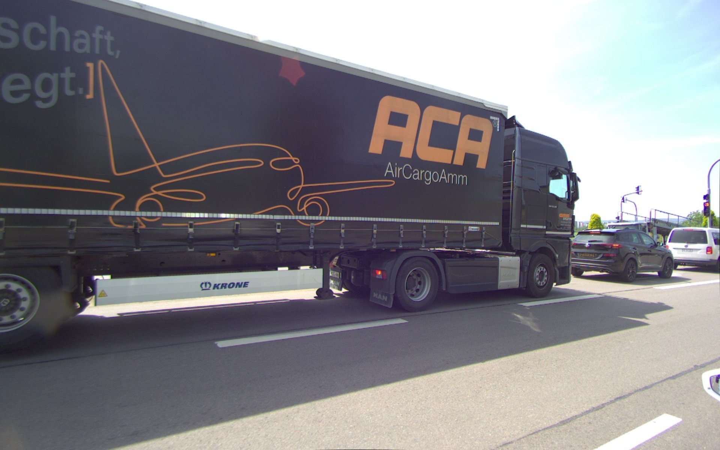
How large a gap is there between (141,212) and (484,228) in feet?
19.6

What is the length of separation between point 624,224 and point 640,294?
88.9ft

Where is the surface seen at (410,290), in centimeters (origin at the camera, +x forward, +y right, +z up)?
(686, 88, -112)

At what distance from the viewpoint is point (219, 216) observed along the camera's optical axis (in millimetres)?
4945

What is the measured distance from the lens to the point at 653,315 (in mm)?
6650

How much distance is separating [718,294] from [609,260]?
2.70m

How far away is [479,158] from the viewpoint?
24.2 feet

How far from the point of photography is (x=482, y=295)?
8.17 m

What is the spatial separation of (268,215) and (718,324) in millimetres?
7530

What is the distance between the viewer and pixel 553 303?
755cm

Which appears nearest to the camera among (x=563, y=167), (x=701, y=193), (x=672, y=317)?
(x=672, y=317)

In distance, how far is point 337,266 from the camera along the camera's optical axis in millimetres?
7877

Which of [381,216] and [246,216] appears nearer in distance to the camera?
[246,216]

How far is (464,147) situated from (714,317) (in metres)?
5.36

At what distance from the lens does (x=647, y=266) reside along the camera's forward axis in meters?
12.6

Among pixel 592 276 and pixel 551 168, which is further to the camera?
pixel 592 276

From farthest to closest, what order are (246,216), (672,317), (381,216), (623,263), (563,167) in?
(623,263)
(563,167)
(672,317)
(381,216)
(246,216)

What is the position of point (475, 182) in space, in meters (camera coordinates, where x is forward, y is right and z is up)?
(7.43, 2.28, 0.89)

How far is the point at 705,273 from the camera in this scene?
13640mm

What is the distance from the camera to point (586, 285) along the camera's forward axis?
10.2m

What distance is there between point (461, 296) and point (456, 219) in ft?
6.24

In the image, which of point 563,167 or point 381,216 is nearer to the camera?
point 381,216

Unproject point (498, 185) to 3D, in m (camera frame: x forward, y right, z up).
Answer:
(7.62, 2.80, 0.85)
